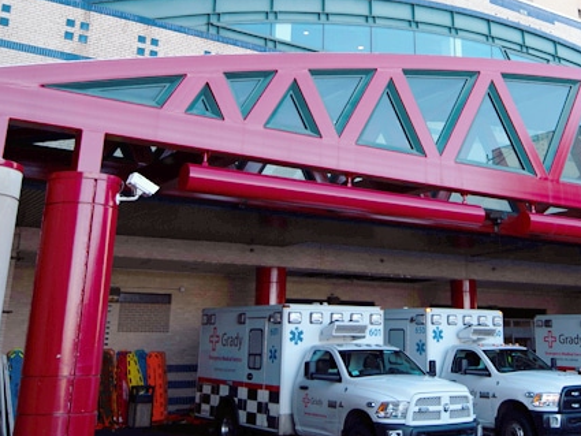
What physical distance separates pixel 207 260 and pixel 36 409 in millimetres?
8280

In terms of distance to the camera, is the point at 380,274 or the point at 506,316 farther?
the point at 506,316

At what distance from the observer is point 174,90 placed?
31.0 ft

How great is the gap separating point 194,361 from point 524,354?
8.43 meters

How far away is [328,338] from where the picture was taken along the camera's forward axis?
39.8ft

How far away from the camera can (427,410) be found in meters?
9.60

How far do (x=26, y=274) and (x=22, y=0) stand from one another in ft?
20.4

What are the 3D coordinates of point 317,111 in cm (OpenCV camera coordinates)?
(49, -174, 1065)

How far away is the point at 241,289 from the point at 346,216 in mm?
6093

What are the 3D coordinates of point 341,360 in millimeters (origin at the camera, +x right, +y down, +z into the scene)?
(909, 2453, 10999)

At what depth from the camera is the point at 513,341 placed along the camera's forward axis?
20.8 metres

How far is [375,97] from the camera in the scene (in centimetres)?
1127

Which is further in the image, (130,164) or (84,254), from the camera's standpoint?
(130,164)

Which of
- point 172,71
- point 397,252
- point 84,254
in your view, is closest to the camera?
point 84,254

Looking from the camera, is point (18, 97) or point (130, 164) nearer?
point (18, 97)

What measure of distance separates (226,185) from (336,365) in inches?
151

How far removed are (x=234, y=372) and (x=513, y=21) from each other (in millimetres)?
17657

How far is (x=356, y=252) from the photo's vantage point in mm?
17122

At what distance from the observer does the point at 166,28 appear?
16.7 metres

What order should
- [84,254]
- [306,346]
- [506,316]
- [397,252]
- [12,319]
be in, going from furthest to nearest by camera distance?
[506,316]
[397,252]
[12,319]
[306,346]
[84,254]

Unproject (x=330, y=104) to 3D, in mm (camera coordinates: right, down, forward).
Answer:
(732, -1954, 11184)

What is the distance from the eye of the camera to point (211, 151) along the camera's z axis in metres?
9.49

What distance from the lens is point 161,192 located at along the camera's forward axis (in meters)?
10.2
